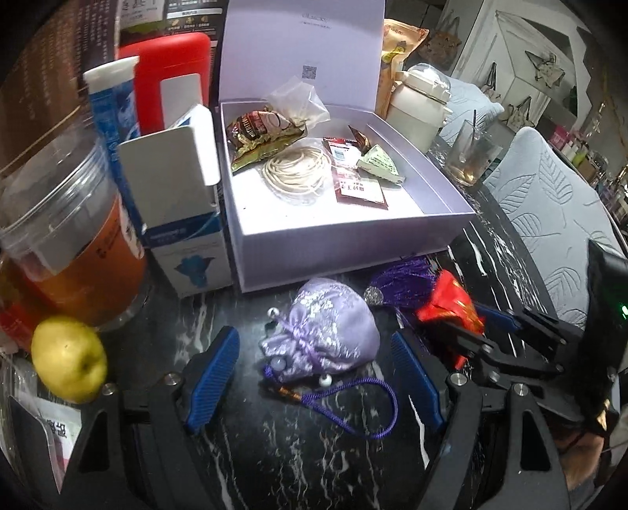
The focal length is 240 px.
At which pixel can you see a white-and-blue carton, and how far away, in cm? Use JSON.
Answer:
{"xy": [185, 220], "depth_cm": 10.0}

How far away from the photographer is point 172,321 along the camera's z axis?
14.0cm

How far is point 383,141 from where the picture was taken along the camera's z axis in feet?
0.979

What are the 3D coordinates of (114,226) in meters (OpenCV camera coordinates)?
(-0.105, -0.021, 0.094)

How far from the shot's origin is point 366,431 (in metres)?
0.126

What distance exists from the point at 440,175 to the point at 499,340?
19.2cm

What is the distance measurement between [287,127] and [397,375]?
247mm

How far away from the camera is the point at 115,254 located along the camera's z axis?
9.8 cm

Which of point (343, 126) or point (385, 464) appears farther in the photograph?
point (343, 126)

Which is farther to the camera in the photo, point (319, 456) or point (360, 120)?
point (360, 120)

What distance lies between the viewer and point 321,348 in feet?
0.397

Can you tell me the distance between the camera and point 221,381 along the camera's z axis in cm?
9.1

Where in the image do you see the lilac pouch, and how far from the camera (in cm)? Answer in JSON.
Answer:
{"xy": [326, 330], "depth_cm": 12.7}

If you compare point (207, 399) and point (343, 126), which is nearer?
point (207, 399)

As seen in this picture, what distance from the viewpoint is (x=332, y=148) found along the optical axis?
0.287m

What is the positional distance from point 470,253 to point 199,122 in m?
0.309

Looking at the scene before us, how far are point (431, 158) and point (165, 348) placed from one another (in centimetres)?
50.1

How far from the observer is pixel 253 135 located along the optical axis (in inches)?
8.82

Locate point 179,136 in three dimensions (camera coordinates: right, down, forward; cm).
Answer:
(-4.7, -4.5, 6.6)

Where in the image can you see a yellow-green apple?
(69, 359)
